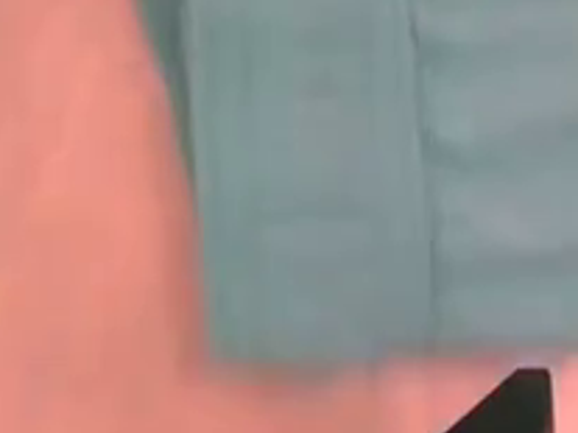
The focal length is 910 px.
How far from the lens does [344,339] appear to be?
0.775 feet

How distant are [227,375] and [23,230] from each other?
6.4cm

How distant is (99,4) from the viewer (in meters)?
0.264

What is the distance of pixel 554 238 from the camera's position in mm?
235

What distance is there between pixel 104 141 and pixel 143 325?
50mm

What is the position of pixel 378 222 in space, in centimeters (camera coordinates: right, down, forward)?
(2.4, 0.1, 24.2)

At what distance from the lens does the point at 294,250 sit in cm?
24.3

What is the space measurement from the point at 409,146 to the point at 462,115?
1.7cm

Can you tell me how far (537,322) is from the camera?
0.231 metres

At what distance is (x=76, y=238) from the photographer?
9.85 inches

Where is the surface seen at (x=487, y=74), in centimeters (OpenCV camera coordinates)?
(5.4, -3.9, 24.7)

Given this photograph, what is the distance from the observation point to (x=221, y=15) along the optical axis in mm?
259

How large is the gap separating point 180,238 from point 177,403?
0.042 m

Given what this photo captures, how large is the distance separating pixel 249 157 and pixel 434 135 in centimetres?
4.9

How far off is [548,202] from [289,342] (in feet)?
0.254

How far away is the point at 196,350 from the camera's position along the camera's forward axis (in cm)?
24.0

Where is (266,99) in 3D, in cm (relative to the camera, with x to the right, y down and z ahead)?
(-0.5, -3.1, 25.3)

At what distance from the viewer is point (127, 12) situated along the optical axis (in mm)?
263
